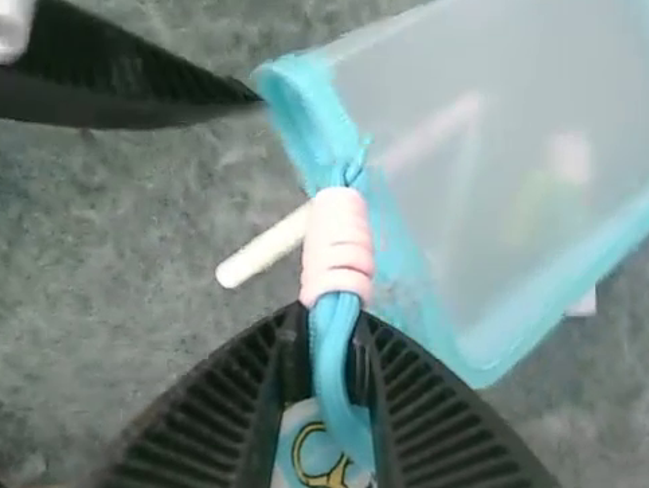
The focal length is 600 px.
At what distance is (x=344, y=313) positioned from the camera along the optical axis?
0.128m

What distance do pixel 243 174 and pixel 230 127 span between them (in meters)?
0.021

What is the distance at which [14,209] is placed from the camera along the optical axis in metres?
0.267

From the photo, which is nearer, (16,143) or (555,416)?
(16,143)

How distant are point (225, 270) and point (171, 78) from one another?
0.136 m

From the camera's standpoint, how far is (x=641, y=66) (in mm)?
265

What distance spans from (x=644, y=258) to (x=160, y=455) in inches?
10.88

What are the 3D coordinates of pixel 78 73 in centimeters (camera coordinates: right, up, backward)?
(-5.0, 3.5, -12.9)

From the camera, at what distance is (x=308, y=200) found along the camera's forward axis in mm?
277

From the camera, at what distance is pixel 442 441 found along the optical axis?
0.304 feet

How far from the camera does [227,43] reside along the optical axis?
0.878 feet

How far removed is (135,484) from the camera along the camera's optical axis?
8.4 cm

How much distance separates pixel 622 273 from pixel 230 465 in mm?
262

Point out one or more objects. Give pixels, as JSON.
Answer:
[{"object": "pouch wall", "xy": [520, 164]}]

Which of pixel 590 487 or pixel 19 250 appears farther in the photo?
pixel 590 487

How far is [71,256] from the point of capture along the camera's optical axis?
271 millimetres

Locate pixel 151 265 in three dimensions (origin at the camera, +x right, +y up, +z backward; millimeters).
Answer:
(-76, -9, -274)

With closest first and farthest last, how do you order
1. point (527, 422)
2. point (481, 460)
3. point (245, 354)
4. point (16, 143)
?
1. point (481, 460)
2. point (245, 354)
3. point (16, 143)
4. point (527, 422)
